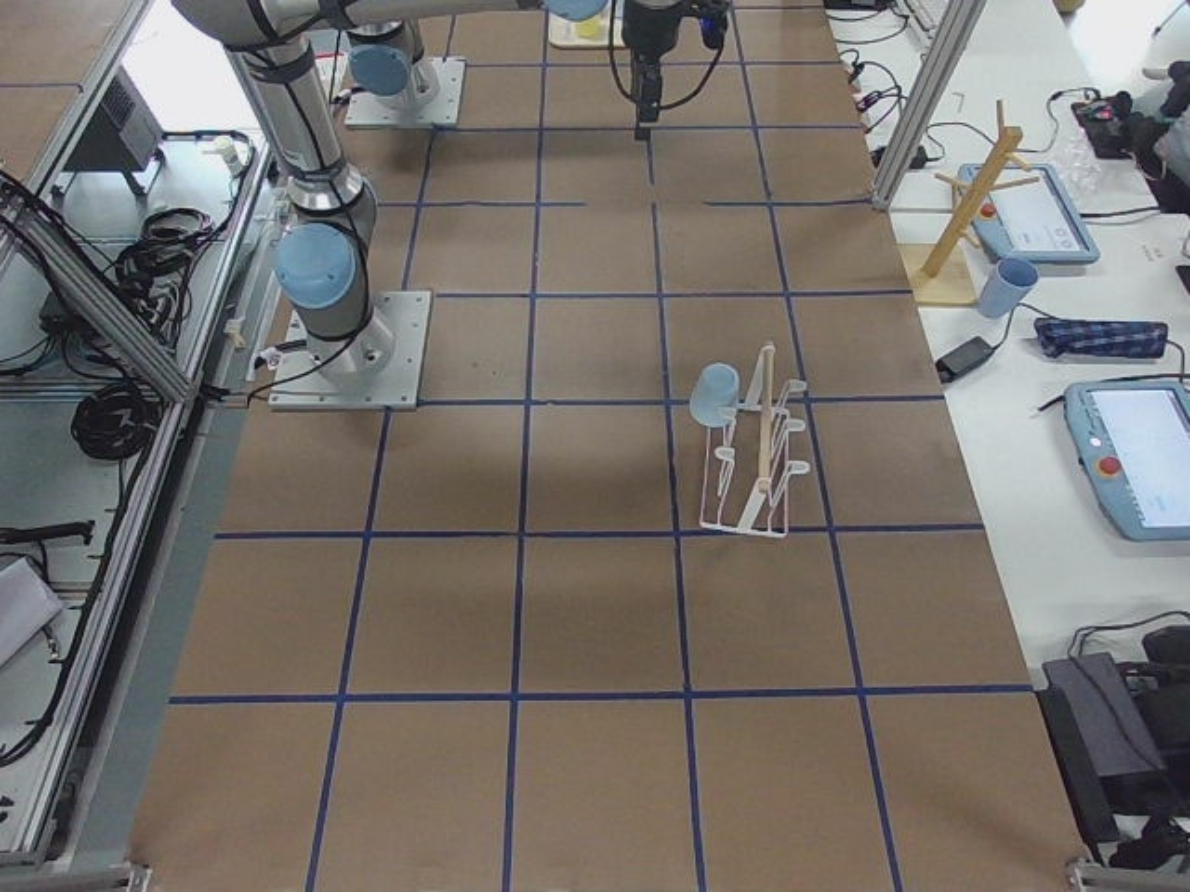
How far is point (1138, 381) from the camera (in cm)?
124.6
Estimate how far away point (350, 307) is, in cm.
107.8
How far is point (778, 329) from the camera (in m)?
1.259
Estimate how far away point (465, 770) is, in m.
0.902
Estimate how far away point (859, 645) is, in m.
0.974
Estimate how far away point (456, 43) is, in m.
1.701
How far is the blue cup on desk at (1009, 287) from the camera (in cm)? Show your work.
Edges: (996, 316), (1022, 258)
Physical span ≈ 11.8 cm
Span in the image = √((1022 − 996)² + (316 − 258)²) = 64 px
Focal length ≈ 690 px
Depth = focal length × physical span / span in the image = 690 × 11.8 / 64 = 127.2 cm
